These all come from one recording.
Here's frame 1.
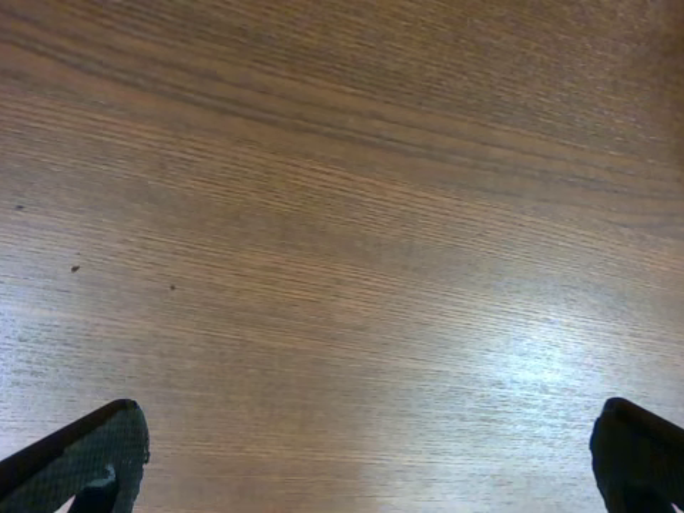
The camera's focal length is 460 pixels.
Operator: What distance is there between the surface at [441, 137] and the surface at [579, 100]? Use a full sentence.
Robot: In the real scene, the surface at [441, 137] and the surface at [579, 100] are separated by 6.8 cm, point to point.
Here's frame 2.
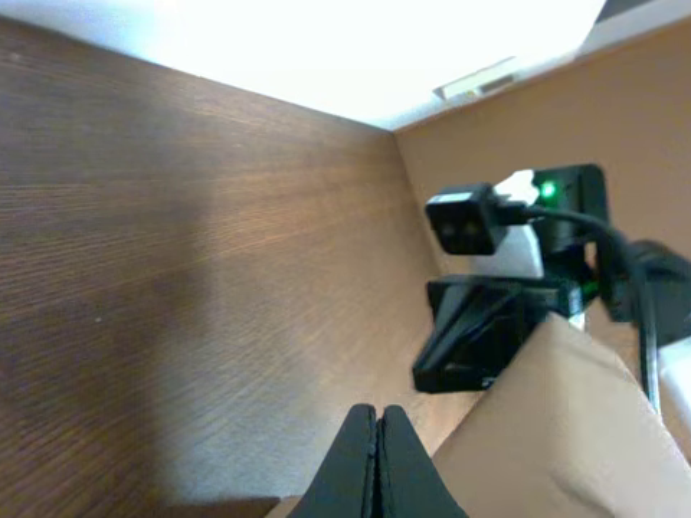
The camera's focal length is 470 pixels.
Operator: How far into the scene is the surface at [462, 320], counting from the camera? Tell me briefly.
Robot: The surface at [462, 320] sits 26.8 cm from the camera.
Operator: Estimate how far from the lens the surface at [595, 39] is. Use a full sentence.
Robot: The surface at [595, 39] appears at a camera distance of 74.1 cm.
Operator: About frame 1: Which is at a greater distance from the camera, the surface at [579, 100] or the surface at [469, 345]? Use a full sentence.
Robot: Of the surface at [579, 100] and the surface at [469, 345], the one sitting further away is the surface at [469, 345].
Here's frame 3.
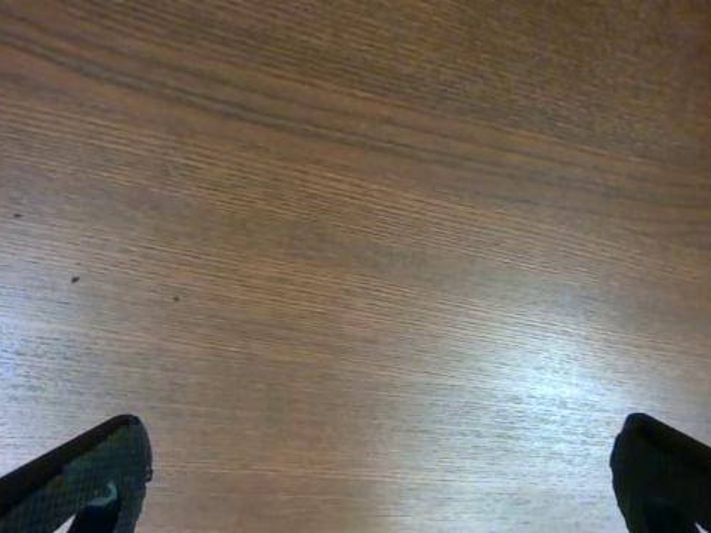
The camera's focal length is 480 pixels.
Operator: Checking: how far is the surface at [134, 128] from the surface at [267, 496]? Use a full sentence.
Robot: The 3D distance between the surface at [134, 128] and the surface at [267, 496] comes to 20.0 cm.
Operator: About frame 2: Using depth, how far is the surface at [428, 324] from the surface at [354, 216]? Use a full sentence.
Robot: Taking depth into account, the surface at [428, 324] and the surface at [354, 216] are 24.7 cm apart.
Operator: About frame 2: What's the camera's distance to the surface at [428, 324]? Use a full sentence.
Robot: Relative to the camera, the surface at [428, 324] sits at a depth of 73.3 cm.
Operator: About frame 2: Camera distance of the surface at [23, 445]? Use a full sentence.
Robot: Seen from the camera, the surface at [23, 445] lies at a depth of 20.0 cm.
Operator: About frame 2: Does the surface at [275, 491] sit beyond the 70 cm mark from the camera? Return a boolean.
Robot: False
